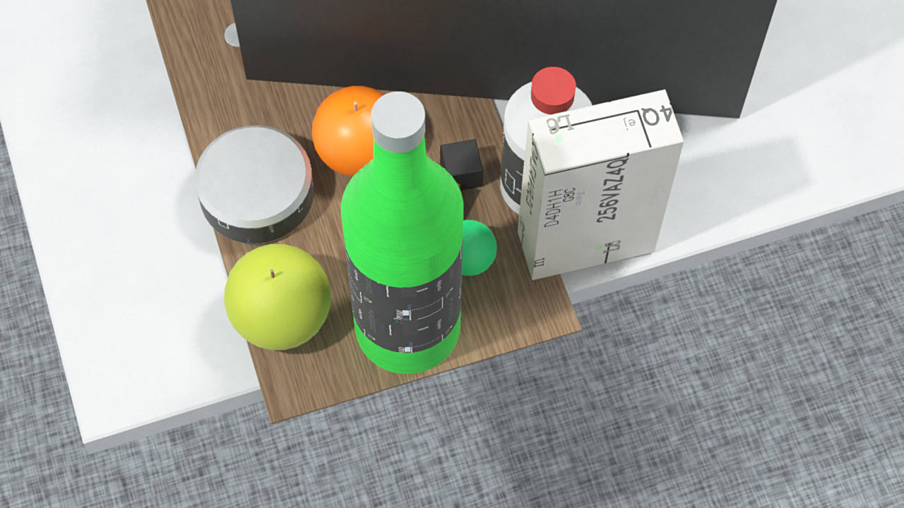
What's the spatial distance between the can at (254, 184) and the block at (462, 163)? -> 0.5 ft.
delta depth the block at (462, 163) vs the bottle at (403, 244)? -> 0.7 ft.
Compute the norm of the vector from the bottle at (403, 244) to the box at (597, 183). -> 0.5 ft.
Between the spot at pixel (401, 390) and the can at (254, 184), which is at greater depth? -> The spot at pixel (401, 390).
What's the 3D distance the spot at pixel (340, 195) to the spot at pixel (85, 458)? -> 3.2 ft.
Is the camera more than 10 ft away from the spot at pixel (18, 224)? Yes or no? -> No.
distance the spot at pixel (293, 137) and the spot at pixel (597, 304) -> 3.3 ft.
